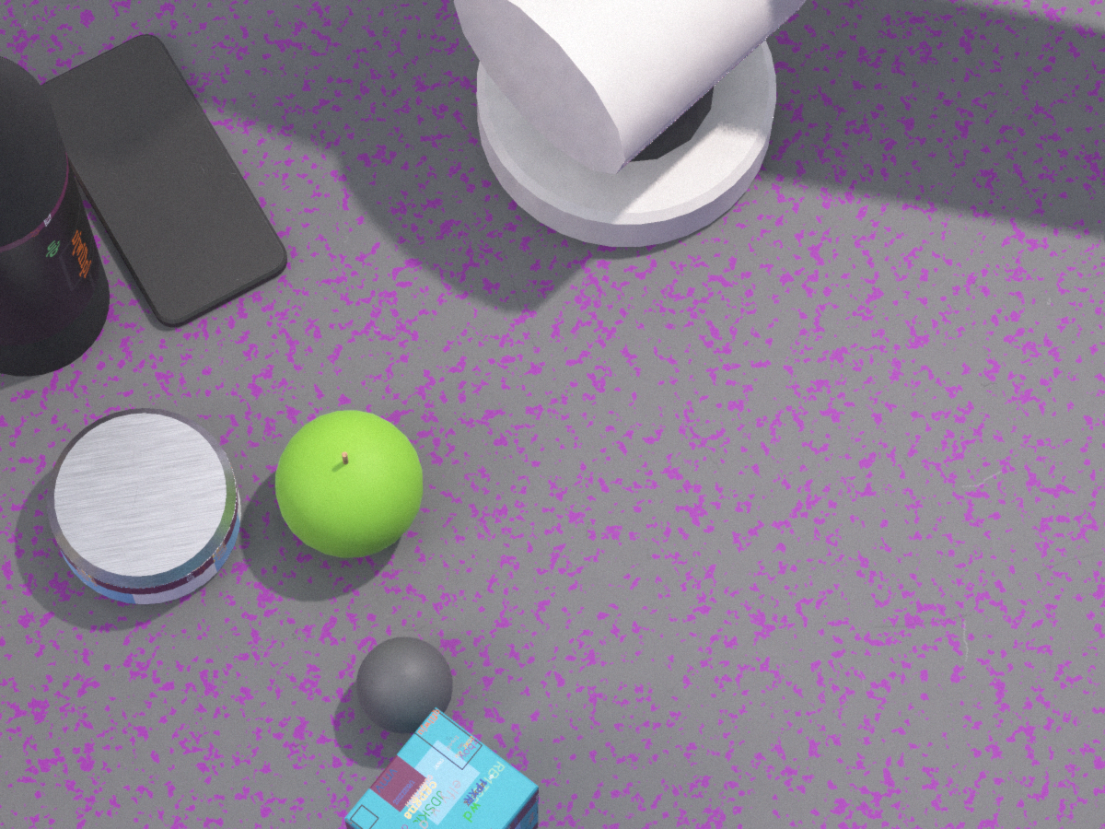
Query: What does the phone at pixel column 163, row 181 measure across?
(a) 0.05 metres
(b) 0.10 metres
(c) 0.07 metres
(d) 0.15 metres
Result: c
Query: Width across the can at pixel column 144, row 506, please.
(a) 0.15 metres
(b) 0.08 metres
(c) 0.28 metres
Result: b
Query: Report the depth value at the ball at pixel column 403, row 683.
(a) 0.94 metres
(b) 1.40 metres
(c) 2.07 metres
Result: b
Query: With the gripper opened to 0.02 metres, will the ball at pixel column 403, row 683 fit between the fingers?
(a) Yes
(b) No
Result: b
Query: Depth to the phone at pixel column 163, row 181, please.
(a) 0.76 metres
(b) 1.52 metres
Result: b
